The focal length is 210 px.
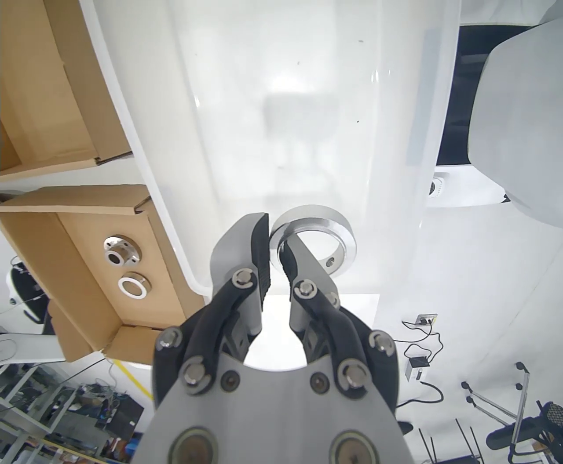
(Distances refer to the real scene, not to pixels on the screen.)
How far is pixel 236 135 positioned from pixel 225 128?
13mm

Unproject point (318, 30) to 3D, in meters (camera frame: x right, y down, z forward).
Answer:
(0.037, -0.171, 0.166)

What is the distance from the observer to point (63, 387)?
9.667ft

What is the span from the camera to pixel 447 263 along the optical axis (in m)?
1.117

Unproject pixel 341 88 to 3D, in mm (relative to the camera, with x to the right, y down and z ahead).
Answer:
(61, -133, 185)

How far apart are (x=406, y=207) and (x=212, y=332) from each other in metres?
0.246

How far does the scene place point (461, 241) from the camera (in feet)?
3.404

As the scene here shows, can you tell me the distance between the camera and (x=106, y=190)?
0.240 m

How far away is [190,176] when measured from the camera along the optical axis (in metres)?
0.246

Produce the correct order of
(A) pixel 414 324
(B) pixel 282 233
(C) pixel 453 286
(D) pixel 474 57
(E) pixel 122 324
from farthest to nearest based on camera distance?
(A) pixel 414 324
(C) pixel 453 286
(E) pixel 122 324
(D) pixel 474 57
(B) pixel 282 233

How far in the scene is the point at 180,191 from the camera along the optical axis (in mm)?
257

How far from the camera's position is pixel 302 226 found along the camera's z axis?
12.0 centimetres

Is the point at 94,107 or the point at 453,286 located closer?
the point at 94,107

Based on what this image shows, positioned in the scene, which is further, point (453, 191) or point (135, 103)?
point (453, 191)

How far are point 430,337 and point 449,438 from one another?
2606 millimetres

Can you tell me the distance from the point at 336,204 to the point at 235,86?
158 mm

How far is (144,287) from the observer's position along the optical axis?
0.337m
